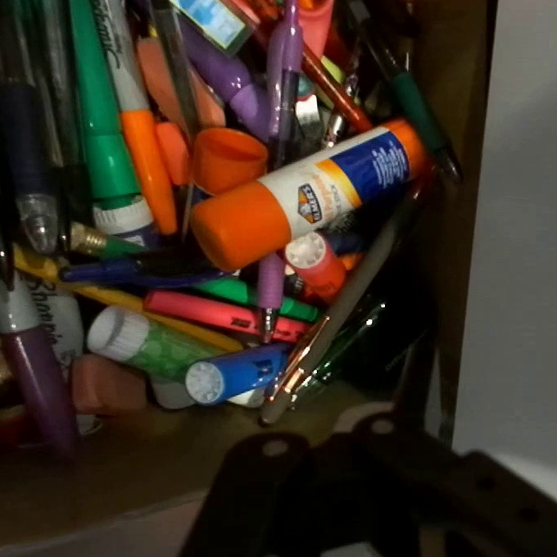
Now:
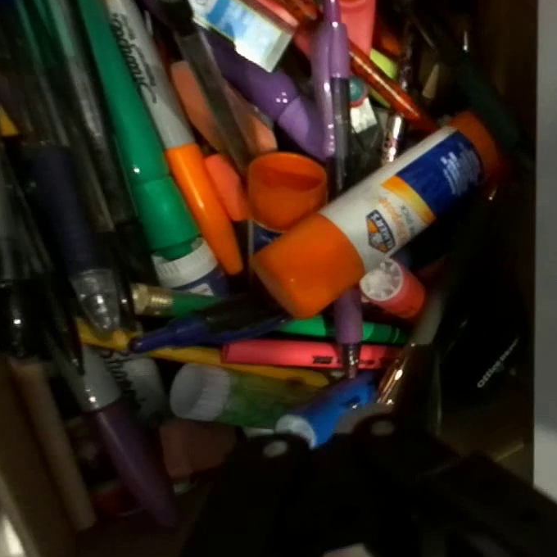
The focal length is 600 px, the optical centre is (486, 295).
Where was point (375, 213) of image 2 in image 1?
[307, 186]
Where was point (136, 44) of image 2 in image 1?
[109, 15]
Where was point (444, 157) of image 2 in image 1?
[375, 151]
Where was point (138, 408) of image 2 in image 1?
[54, 342]
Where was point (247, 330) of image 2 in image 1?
[173, 279]
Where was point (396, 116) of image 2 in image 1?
[338, 115]
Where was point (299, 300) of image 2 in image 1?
[227, 251]
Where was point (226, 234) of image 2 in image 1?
[165, 195]
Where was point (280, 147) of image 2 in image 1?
[228, 125]
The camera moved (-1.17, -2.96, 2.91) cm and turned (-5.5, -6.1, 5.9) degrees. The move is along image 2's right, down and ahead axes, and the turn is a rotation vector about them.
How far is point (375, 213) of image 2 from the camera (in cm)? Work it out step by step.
Match in image 1: (307, 186)
Lens distortion: small
Without the rotation = (307, 186) rotated by (5.5, 6.1, -5.9) degrees = (359, 145)
Parallax in y = 145 - 213 = -68 px
Pixels from centre = 145 - 295 = -150 px
Depth = (focal length · move down - pixels from centre · move ahead) / parallax = (600 · (-2.96) - (-150) · 2.91) / (-68) = (-1776 - (-436.5)) / (-68) = -1339.5 / (-68) = 19.7 cm
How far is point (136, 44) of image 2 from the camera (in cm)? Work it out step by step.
Match in image 1: (109, 15)
Lens distortion: small
Without the rotation = (109, 15) rotated by (5.5, 6.1, -5.9) degrees = (149, -1)
Parallax in y = -1 - 44 = -45 px
Pixels from centre = -1 - 295 = -296 px
Depth = (focal length · move down - pixels from centre · move ahead) / parallax = (600 · (-2.96) - (-296) · 2.91) / (-45) = (-1776 - (-861.36)) / (-45) = -914.64 / (-45) = 20.3 cm
